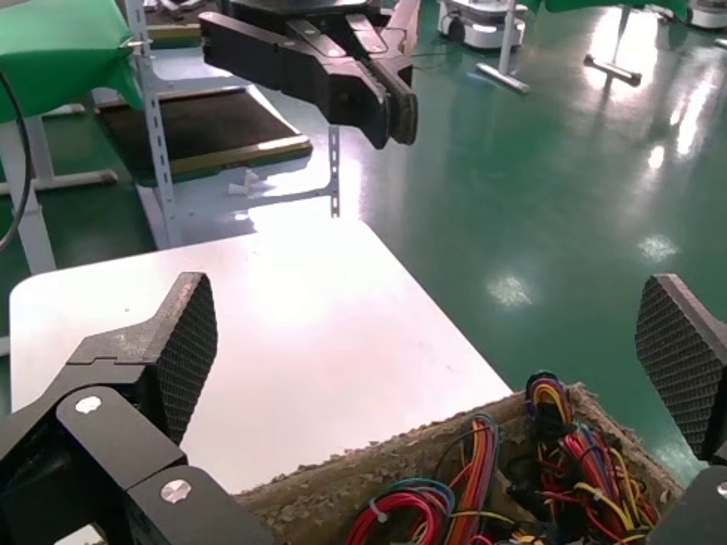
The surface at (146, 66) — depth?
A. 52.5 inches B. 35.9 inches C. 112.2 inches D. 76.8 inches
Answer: A
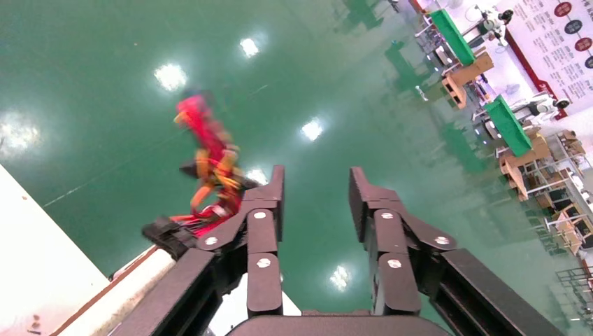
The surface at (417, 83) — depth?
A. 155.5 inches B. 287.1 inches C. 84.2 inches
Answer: A
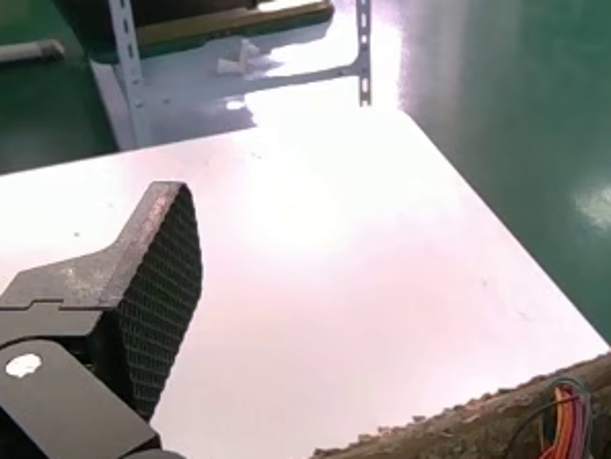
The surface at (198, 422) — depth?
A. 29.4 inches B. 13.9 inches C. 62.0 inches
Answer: A
